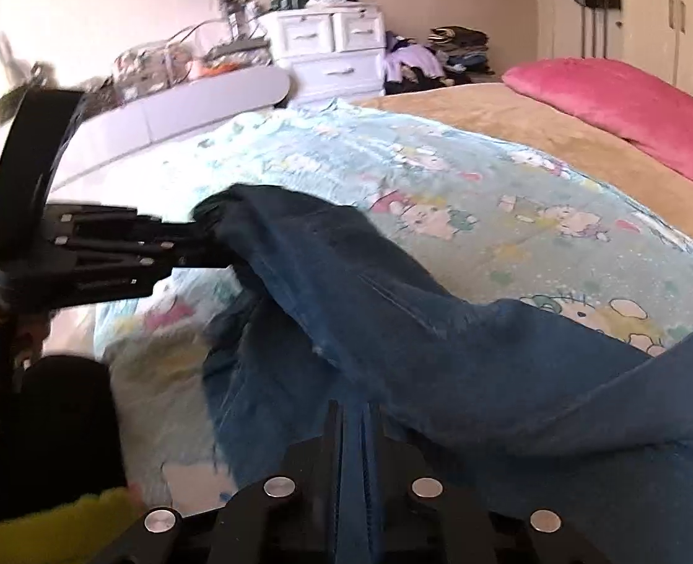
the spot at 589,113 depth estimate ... 83 centimeters
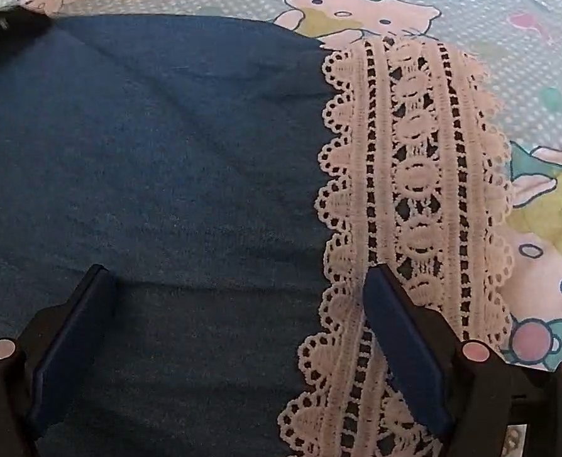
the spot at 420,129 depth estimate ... 14 centimeters
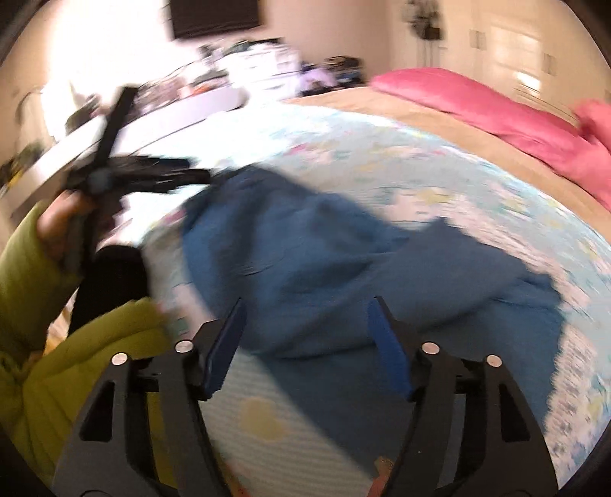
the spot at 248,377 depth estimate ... 15 centimeters
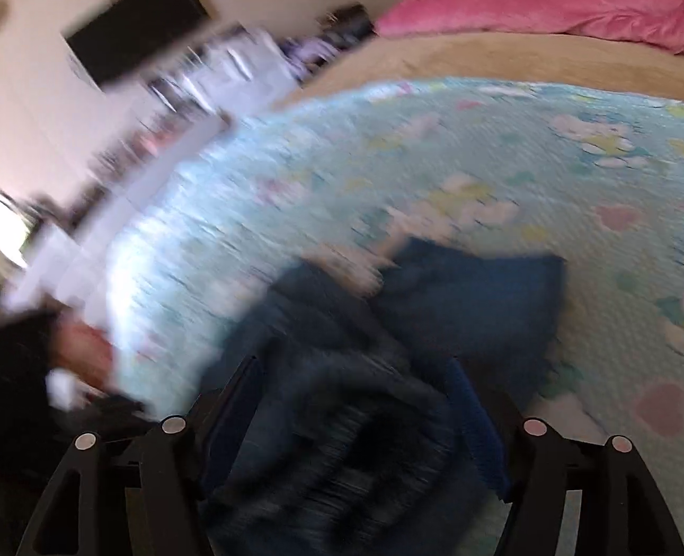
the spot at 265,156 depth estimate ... 59 centimeters
